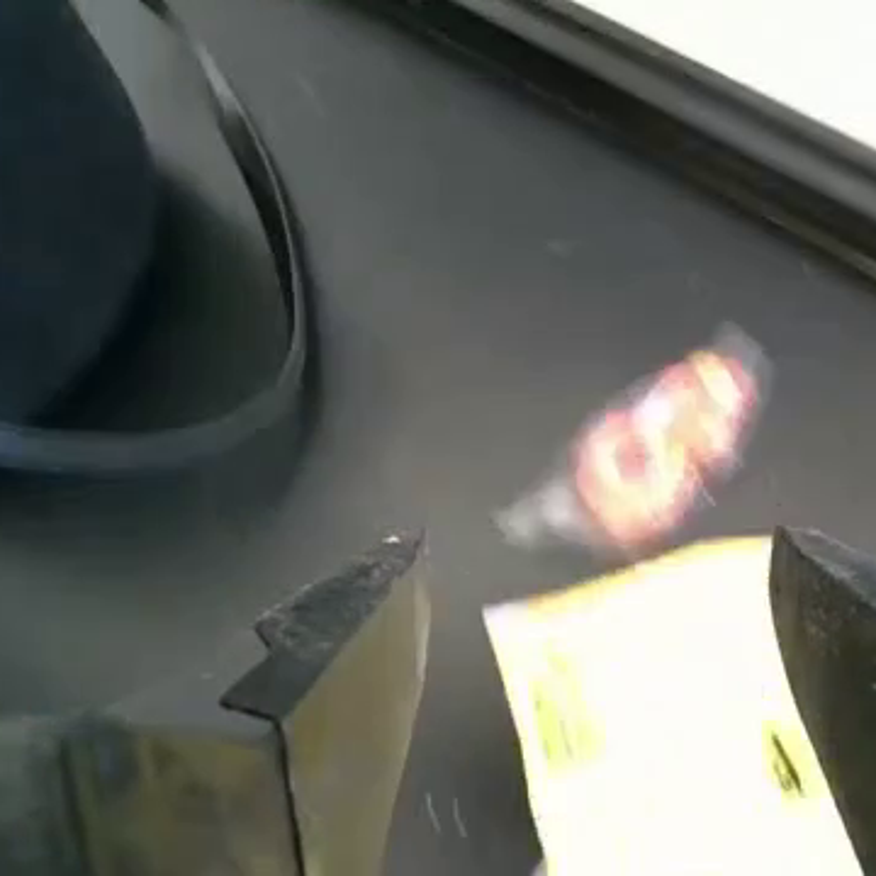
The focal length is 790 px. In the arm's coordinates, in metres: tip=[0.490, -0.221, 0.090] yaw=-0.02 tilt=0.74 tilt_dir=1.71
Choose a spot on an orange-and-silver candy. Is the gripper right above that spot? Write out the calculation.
Orange-and-silver candy: pixel (650, 451)
Where the gripper would land: (620, 636)
Offset right in the image: about 0.009 m
Offset up in the image: about 0.047 m
Image right, in the arm's axes = (cos(yaw), sin(yaw)) = (cos(-0.02), sin(-0.02)) = (1.000, -0.020)
Image up, in the arm's axes = (-sin(yaw), cos(yaw)) = (0.020, 1.000)
Move = offset right * image right + offset up * image up = 0.009 * (1.000, -0.020) + 0.047 * (0.020, 1.000) = (0.010, 0.047) m
New position = tip + move = (0.490, -0.221) + (0.010, 0.047) = (0.500, -0.174) m
Distance to move = sqrt(0.010^2 + 0.047^2) = 0.048 m
Lined up (within 0.02 m)? 0.048 >= 0.02, so no
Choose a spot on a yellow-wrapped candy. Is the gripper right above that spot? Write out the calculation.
Yellow-wrapped candy: pixel (663, 706)
Where the gripper would land: (620, 636)
Offset right in the image: about 0.008 m
Offset up in the image: about -0.016 m
Image right, in the arm's axes = (cos(yaw), sin(yaw)) = (cos(-0.02), sin(-0.02)) = (1.000, -0.020)
Image up, in the arm's axes = (-sin(yaw), cos(yaw)) = (0.020, 1.000)
Move = offset right * image right + offset up * image up = 0.008 * (1.000, -0.020) + (-0.016) * (0.020, 1.000) = (0.008, -0.016) m
New position = tip + move = (0.490, -0.221) + (0.008, -0.016) = (0.498, -0.237) m
Distance to move = sqrt(0.008^2 + (-0.016)^2) = 0.018 m
Lined up (within 0.02 m)? 0.018 < 0.02, so yes
